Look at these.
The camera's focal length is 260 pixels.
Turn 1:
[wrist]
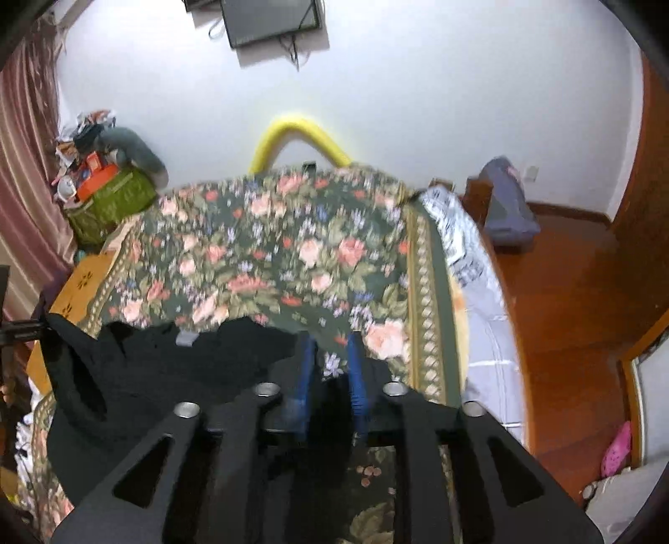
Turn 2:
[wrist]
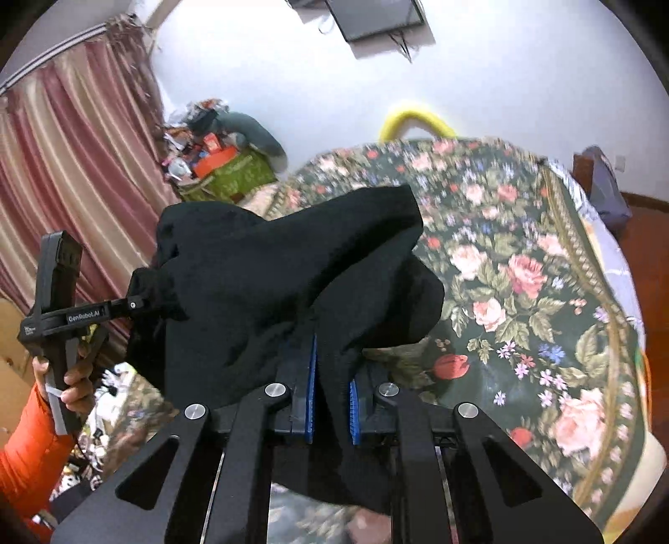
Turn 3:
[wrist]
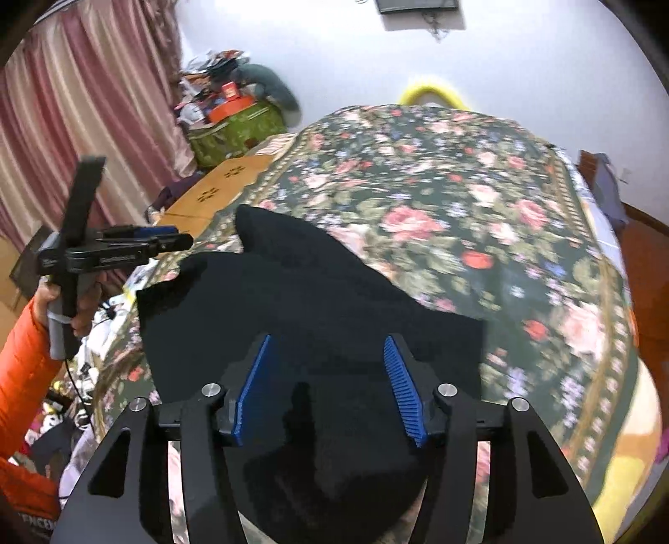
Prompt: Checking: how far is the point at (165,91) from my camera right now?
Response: Estimated at 1247 mm.

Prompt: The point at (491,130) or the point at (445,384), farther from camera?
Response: the point at (491,130)

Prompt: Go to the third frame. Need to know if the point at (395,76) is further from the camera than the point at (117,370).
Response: yes

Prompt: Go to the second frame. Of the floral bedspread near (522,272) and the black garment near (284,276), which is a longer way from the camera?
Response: The more distant is the floral bedspread.

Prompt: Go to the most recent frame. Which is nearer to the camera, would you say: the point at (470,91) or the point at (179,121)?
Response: It's the point at (470,91).

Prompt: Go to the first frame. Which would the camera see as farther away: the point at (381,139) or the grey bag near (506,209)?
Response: Looks like the point at (381,139).

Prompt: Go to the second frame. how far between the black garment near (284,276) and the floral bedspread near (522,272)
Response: 243 mm

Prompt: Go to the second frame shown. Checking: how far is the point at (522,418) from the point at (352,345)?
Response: ~164 mm

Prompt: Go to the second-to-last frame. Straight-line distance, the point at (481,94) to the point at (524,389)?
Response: It comes to 1318 mm.

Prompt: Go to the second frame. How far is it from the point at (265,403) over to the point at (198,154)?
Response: Best guess: 1841 mm.

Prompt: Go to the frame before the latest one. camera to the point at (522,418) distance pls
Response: About 133 mm.

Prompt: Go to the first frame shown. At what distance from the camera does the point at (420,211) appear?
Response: Looks like 448 mm.

